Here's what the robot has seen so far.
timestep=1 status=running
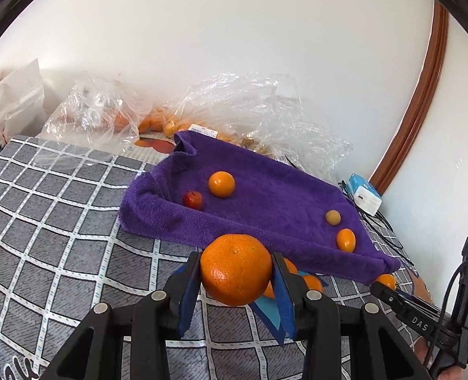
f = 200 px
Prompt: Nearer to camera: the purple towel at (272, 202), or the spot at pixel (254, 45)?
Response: The purple towel at (272, 202).

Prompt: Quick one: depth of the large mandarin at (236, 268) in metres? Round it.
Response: 0.09 m.

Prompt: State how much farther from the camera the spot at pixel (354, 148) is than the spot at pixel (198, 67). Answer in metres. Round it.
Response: 0.16 m.

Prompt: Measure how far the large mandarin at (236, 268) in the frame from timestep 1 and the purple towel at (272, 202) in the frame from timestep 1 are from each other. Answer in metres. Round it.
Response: 0.22 m.

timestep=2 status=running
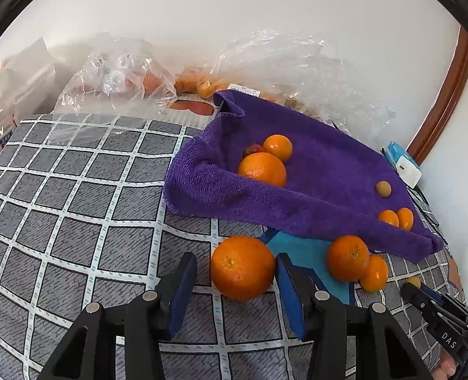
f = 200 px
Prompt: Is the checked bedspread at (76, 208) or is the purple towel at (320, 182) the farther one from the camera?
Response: The purple towel.

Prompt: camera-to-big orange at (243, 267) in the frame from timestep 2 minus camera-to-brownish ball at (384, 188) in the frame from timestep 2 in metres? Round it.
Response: -0.15 m.

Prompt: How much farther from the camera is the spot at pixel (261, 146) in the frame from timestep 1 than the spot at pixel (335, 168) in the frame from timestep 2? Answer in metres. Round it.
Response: 0.14 m.

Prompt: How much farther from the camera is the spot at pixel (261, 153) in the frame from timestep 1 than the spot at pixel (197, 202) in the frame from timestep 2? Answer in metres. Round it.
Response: 0.25 m.

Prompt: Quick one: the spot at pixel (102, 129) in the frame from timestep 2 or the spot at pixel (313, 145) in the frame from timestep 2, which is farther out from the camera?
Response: The spot at pixel (313, 145) in the frame from timestep 2.

